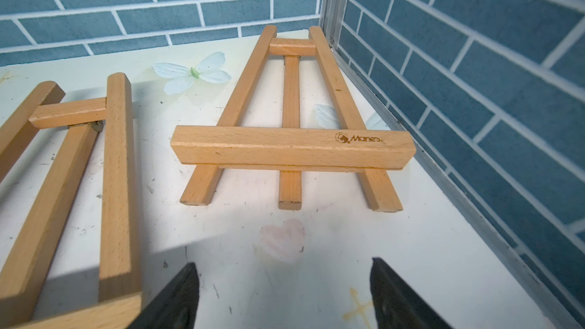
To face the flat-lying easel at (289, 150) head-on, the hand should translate 8 mm right and 6 mm up.
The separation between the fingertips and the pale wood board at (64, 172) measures 215 mm.
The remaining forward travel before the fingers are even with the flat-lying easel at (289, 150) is 92 mm.
